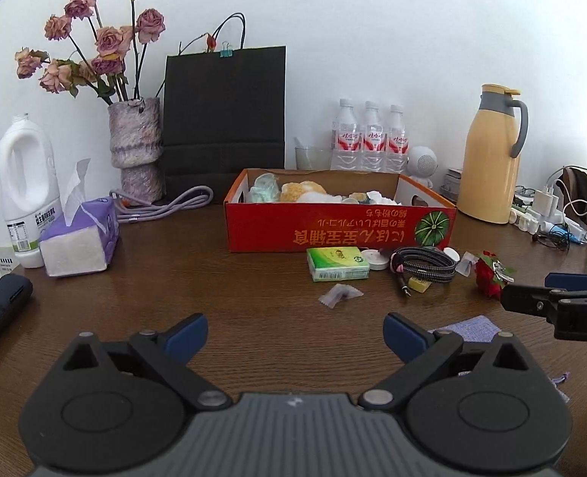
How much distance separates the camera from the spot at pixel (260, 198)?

46.3 centimetres

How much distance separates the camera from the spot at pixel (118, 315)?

24.3 centimetres

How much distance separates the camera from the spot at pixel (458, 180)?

62.9 centimetres

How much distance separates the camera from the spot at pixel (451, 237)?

43.7 centimetres

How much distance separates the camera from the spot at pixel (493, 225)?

50.8 centimetres

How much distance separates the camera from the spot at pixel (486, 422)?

4.1 centimetres

